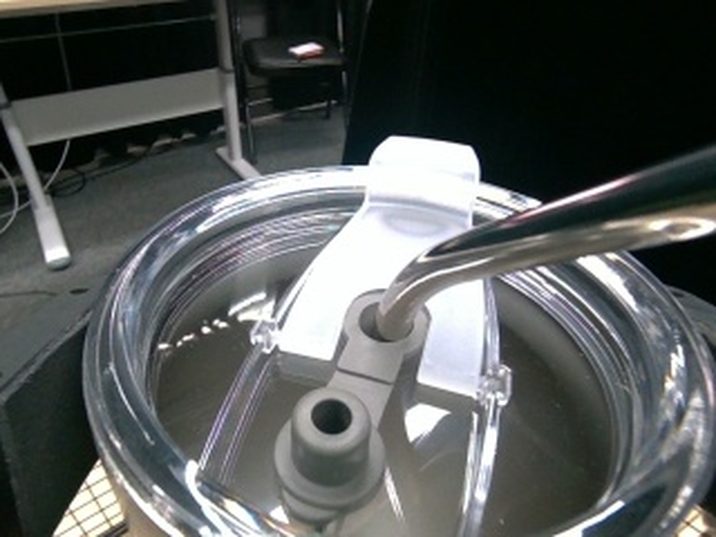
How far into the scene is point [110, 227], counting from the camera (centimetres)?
159.7 centimetres from the camera.
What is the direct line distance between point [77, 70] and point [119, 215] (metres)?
It comes to 0.492 metres.
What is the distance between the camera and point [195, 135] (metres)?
2.226 metres or so.
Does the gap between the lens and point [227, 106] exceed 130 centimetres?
yes
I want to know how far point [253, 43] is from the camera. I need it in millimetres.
Around 1997 millimetres.
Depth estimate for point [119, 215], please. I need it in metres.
I'd estimate 1.658 metres.
